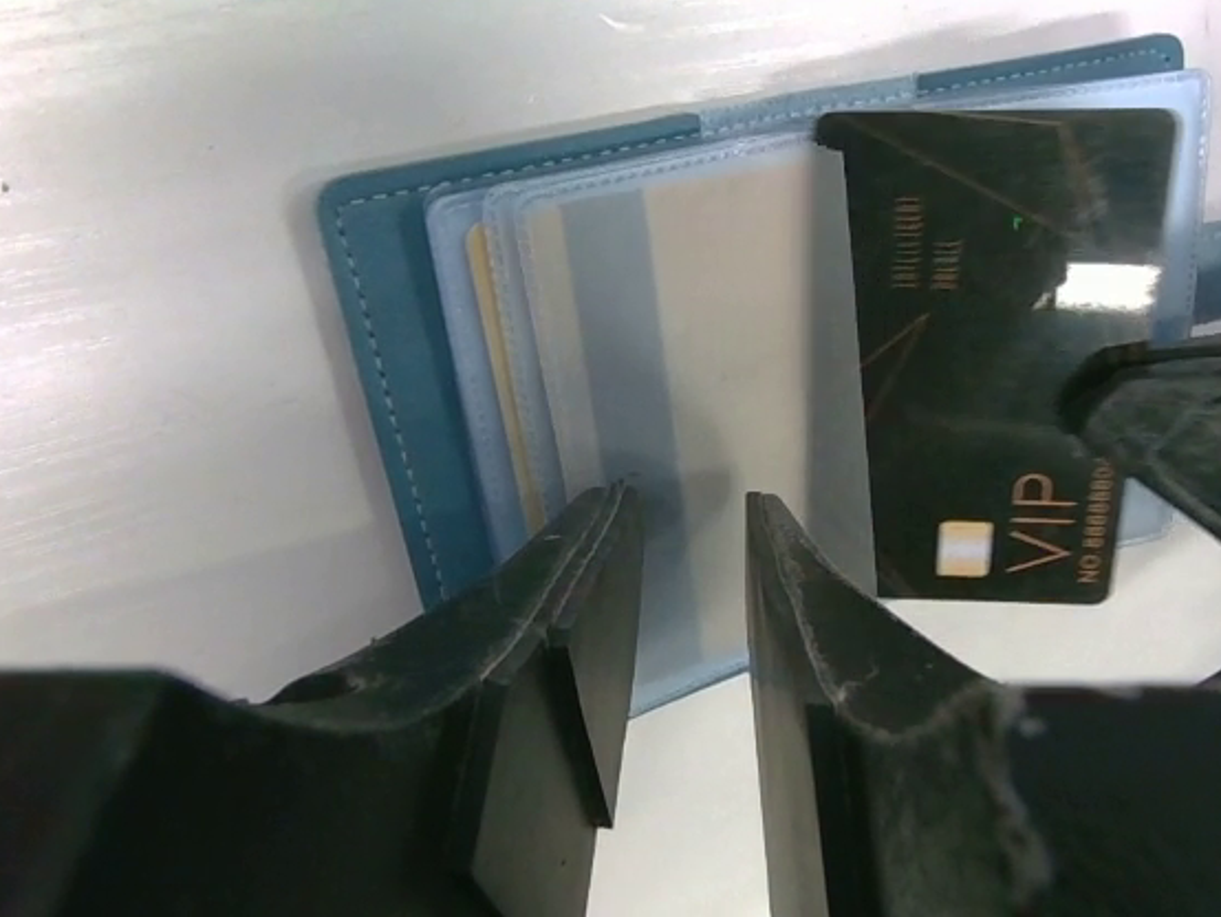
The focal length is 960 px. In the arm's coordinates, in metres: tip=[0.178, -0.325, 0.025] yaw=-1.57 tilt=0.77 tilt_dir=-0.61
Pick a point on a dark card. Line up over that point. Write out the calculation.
Dark card: pixel (1003, 201)
Spot straight below the gripper: (661, 488)
Error right in the image ≈ 0.048 m
Error up in the image ≈ 0.046 m
Image right, in the arm's axes = (cos(yaw), sin(yaw)) = (cos(-1.57), sin(-1.57)) = (0.001, -1.000)
Image up, in the arm's axes = (-sin(yaw), cos(yaw)) = (1.000, 0.001)
Move = error right × image right + error up × image up = 0.048 × (0.001, -1.000) + 0.046 × (1.000, 0.001) = (0.046, -0.048) m
Goal = tip + move = (0.178, -0.325) + (0.046, -0.048) = (0.224, -0.373) m
Length of the move = √(0.046² + (-0.048)²) = 0.066 m
Lined up already (within 0.02 m)? 0.066 ≥ 0.02, so no
